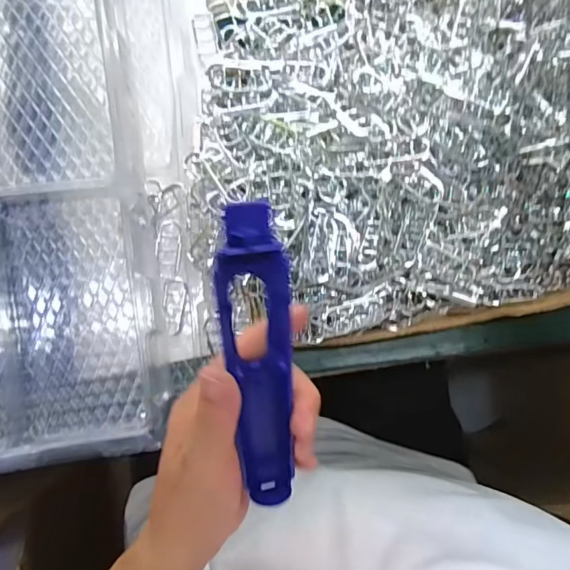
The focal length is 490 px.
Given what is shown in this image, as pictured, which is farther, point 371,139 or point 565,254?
point 565,254

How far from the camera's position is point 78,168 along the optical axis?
413mm

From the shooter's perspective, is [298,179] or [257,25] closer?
[298,179]

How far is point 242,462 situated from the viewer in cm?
27.8

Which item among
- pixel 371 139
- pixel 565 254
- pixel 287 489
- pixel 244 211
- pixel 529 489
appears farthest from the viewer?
pixel 529 489

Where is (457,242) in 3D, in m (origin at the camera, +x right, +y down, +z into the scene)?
(0.144, -0.033, 0.413)

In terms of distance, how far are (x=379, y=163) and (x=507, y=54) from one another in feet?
0.502

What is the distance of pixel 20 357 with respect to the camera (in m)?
0.394

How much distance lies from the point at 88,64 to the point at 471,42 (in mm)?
325

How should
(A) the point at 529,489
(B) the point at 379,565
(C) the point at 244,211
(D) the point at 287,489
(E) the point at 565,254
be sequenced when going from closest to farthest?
(C) the point at 244,211, (D) the point at 287,489, (B) the point at 379,565, (E) the point at 565,254, (A) the point at 529,489

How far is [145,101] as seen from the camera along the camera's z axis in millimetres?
466

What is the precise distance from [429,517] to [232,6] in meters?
0.489

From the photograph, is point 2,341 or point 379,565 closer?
point 379,565

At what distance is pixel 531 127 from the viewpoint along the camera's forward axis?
0.418m

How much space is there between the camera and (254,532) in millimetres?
398

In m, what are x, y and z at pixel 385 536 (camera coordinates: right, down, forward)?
(0.078, 0.196, 0.361)

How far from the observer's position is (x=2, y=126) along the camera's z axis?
1.349 ft

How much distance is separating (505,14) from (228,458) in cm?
44.6

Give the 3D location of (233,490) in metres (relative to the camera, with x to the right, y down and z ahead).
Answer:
(-0.030, 0.119, 0.269)

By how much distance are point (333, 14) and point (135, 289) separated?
0.324m

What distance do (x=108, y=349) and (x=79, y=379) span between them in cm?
3.4

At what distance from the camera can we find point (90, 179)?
1.363 ft

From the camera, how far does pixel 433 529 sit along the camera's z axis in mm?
364
